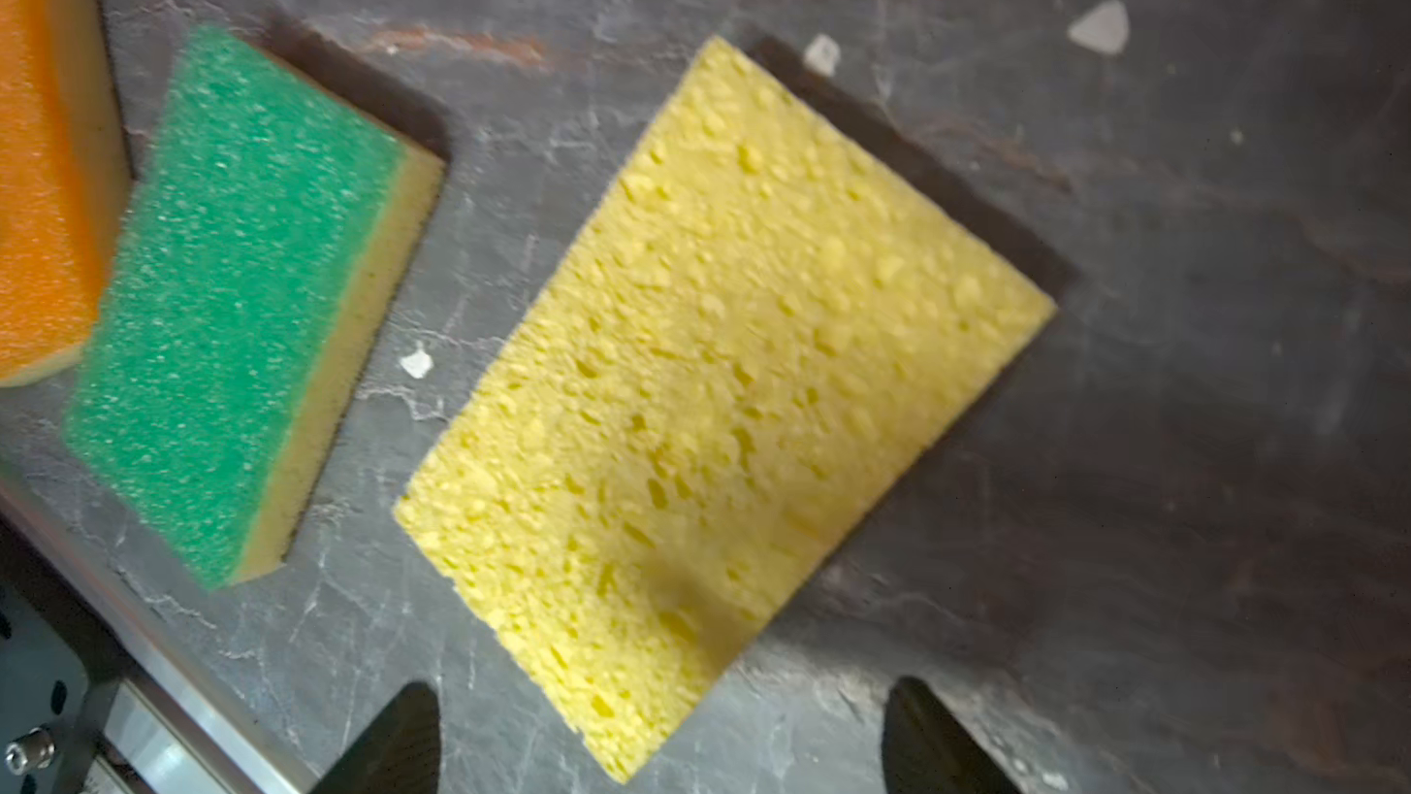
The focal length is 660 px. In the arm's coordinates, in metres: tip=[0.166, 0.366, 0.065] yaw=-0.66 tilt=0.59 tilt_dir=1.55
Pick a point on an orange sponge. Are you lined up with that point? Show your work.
Orange sponge: pixel (14, 151)
Spot straight below the gripper: (713, 622)
Gap right in the picture ≈ -0.203 m
Gap up in the picture ≈ 0.103 m
Picture right, in the arm's axes = (cos(yaw), sin(yaw)) = (cos(-0.66), sin(-0.66)) = (0.790, -0.613)
Picture up, in the arm's axes = (-sin(yaw), cos(yaw)) = (0.613, 0.790)
Move = gap right × picture right + gap up × picture up = -0.203 × (0.790, -0.613) + 0.103 × (0.613, 0.790) = (-0.097, 0.206) m
Target = tip + move = (0.166, 0.366) + (-0.097, 0.206) = (0.069, 0.572) m
Distance to move = √((-0.097)² + 0.206²) = 0.228 m
Lined up (within 0.02 m)? 0.228 ≥ 0.02, so no
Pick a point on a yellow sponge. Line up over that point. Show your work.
Yellow sponge: pixel (770, 325)
Spot straight below the gripper: (713, 622)
Gap right in the picture ≈ 0.011 m
Gap up in the picture ≈ 0.054 m
Picture right, in the arm's axes = (cos(yaw), sin(yaw)) = (cos(-0.66), sin(-0.66)) = (0.790, -0.613)
Picture up, in the arm's axes = (-sin(yaw), cos(yaw)) = (0.613, 0.790)
Move = gap right × picture right + gap up × picture up = 0.011 × (0.790, -0.613) + 0.054 × (0.613, 0.790) = (0.042, 0.036) m
Target = tip + move = (0.166, 0.366) + (0.042, 0.036) = (0.208, 0.402) m
Distance to move = √(0.042² + 0.036²) = 0.055 m
Lined up before moving (within 0.02 m)? 0.055 ≥ 0.02, so no
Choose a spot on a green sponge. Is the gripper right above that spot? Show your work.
Green sponge: pixel (285, 200)
Spot straight below the gripper: (713, 622)
Gap right in the picture ≈ -0.101 m
Gap up in the picture ≈ 0.083 m
Picture right, in the arm's axes = (cos(yaw), sin(yaw)) = (cos(-0.66), sin(-0.66)) = (0.790, -0.613)
Picture up, in the arm's axes = (-sin(yaw), cos(yaw)) = (0.613, 0.790)
Move = gap right × picture right + gap up × picture up = -0.101 × (0.790, -0.613) + 0.083 × (0.613, 0.790) = (-0.029, 0.127) m
Target = tip + move = (0.166, 0.366) + (-0.029, 0.127) = (0.137, 0.493) m
Distance to move = √((-0.029)² + 0.127²) = 0.130 m
Lined up (within 0.02 m)? 0.130 ≥ 0.02, so no
